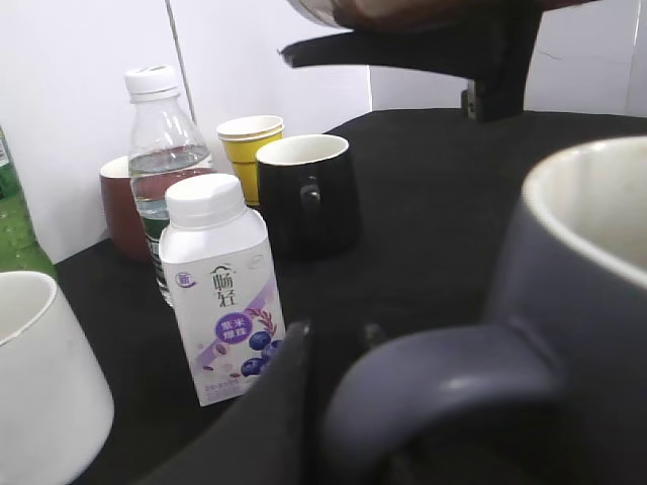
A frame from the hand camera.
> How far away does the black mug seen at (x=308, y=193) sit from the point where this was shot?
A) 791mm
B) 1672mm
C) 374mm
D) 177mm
C) 374mm
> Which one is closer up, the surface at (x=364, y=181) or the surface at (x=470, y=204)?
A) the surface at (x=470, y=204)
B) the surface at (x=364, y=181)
A) the surface at (x=470, y=204)
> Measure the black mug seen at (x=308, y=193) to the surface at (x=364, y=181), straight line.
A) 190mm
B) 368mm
A) 190mm
